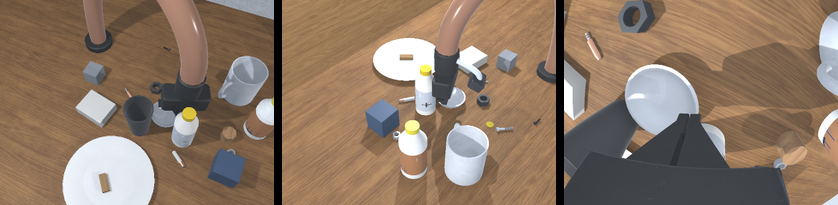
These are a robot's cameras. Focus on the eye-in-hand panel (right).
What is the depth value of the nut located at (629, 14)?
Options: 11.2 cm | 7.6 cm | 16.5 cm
11.2 cm
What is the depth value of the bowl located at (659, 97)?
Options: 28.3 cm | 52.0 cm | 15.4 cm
15.4 cm
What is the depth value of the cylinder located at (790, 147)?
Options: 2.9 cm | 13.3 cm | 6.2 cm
13.3 cm
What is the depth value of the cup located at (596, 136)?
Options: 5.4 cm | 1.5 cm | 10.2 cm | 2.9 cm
10.2 cm
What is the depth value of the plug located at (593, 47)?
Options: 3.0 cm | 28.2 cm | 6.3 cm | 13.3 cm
13.3 cm
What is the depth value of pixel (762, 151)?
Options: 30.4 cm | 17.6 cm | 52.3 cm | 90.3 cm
17.6 cm
